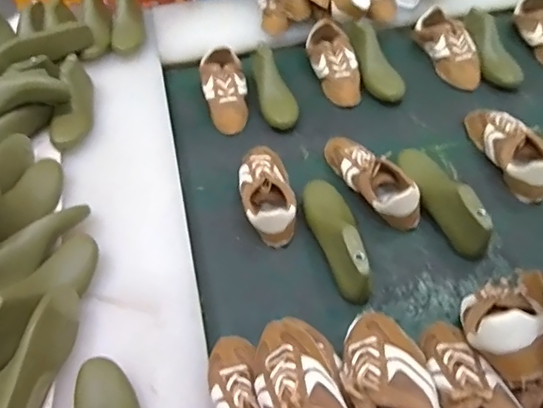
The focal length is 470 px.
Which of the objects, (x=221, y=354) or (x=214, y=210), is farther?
(x=214, y=210)

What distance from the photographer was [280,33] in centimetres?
124.2

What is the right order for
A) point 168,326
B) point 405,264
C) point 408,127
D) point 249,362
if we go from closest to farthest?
point 249,362 < point 168,326 < point 405,264 < point 408,127

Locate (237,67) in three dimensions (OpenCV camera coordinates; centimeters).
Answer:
(-8.4, -31.5, 113.5)

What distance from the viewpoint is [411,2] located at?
127.6 centimetres

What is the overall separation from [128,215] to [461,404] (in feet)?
1.955

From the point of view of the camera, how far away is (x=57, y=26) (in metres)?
1.184

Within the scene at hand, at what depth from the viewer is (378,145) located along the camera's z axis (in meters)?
1.045

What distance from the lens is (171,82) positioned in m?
1.163

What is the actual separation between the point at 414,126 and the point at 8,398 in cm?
91.7

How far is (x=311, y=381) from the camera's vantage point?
1.751 feet

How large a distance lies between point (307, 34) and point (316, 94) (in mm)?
171

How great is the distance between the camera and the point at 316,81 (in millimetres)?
1192

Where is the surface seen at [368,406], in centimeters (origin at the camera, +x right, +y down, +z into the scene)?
(10.8, 22.7, 52.6)

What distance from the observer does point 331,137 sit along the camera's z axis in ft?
3.408

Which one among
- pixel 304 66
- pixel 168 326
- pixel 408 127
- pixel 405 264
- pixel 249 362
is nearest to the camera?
pixel 249 362

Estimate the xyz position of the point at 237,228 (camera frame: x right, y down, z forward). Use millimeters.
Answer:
(-65, 48, 887)

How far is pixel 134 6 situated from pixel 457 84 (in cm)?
82.4

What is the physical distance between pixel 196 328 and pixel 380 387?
29.3 cm

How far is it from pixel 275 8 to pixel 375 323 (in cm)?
88.8

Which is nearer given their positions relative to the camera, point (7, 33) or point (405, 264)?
point (405, 264)

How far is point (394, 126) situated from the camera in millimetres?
1077

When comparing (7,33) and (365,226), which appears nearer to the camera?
(365,226)
